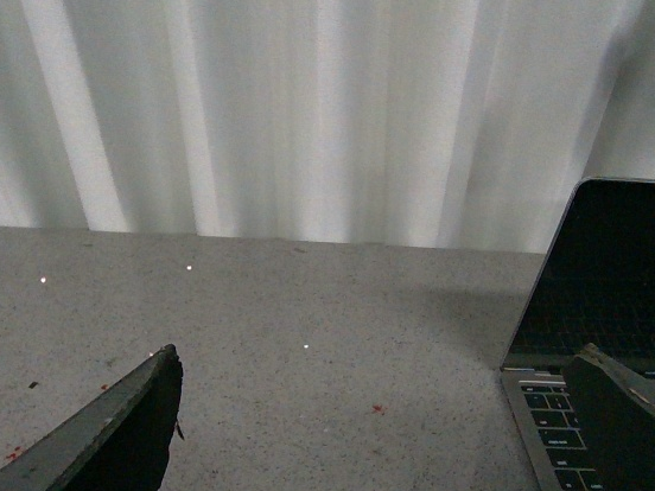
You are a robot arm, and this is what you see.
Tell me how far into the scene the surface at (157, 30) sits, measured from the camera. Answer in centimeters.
53.5 cm
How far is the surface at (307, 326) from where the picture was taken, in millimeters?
494 mm
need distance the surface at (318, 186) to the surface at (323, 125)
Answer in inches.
3.1 in
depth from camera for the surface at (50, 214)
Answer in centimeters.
68.1 cm
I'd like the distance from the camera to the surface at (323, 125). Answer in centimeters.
56.4 cm
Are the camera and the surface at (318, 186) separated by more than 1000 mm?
no
